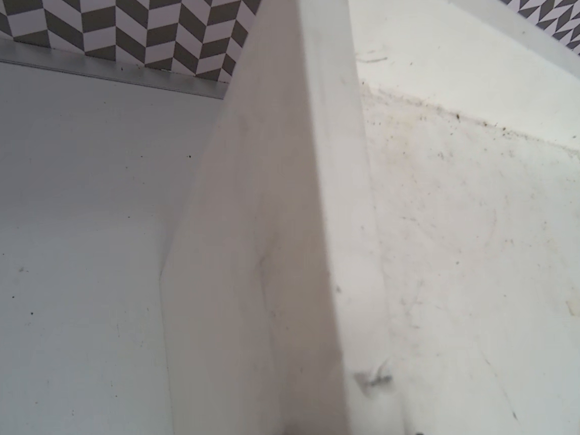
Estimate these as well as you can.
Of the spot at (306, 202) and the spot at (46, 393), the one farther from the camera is the spot at (46, 393).
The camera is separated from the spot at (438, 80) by 5.9 inches.
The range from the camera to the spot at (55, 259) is 11.5 inches.
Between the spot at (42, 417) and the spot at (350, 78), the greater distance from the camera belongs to the spot at (42, 417).
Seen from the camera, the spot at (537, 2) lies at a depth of 16.7 inches.
